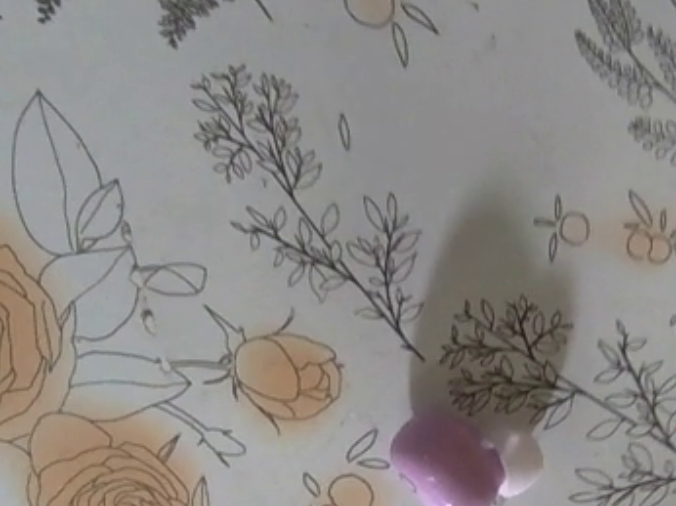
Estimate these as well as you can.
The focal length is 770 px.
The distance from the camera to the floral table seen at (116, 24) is 5.1 inches.
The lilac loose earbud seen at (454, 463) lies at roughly 5.0 inches from the camera.
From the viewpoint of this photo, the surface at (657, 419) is 5.5 inches away.
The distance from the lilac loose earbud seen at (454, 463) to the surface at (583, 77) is 2.8 inches.
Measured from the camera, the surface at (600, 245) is 5.3 inches away.
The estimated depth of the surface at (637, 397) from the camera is 5.4 inches.
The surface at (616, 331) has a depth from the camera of 5.4 inches.
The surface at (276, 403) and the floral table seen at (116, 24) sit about 2.7 inches from each other.
